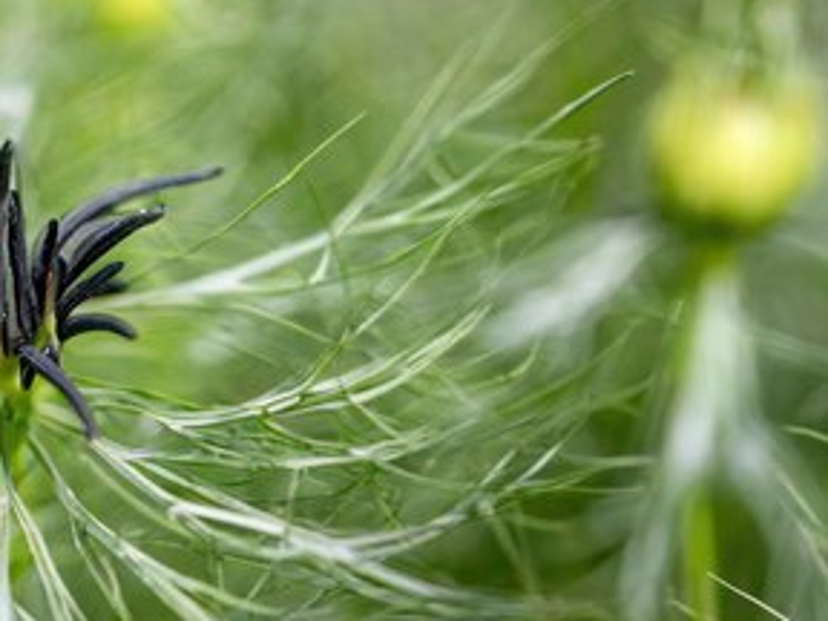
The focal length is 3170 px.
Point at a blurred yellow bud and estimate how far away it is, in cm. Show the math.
Location: (734, 142)
Edges: (659, 194), (820, 84)
Apparent span = √((820 − 659)² + (194 − 84)²) = 195 px
Real span ≈ 1.4 cm
Distance from the camera = focal length × real span / apparent span = 3170 × 1.4 / 195 = 22.8 cm
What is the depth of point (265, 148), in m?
0.263
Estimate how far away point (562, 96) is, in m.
0.279
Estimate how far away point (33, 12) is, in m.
0.262
